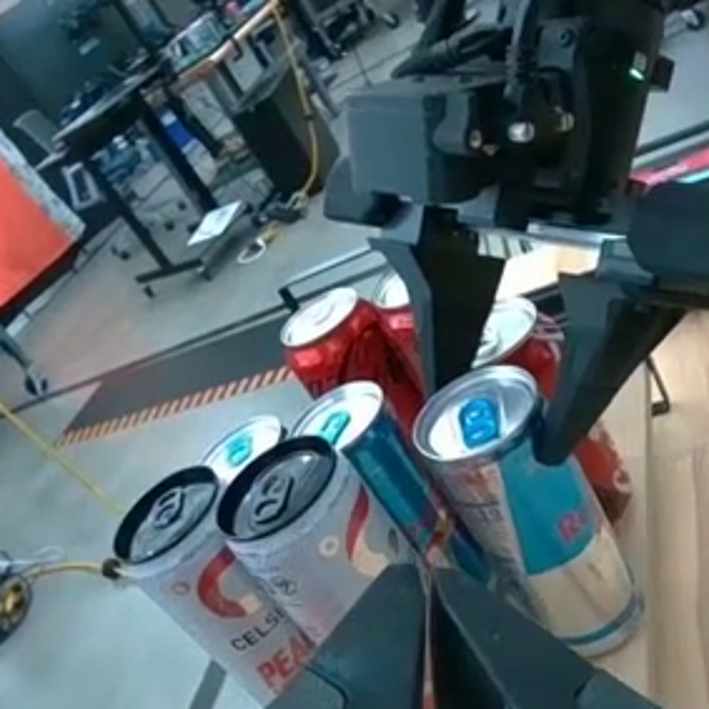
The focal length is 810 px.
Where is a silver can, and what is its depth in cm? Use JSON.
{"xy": [311, 537], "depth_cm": 29.3}
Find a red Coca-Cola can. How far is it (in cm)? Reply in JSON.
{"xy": [524, 339], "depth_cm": 35.8}
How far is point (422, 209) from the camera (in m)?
0.313
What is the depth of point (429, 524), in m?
0.379
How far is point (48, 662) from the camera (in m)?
2.393
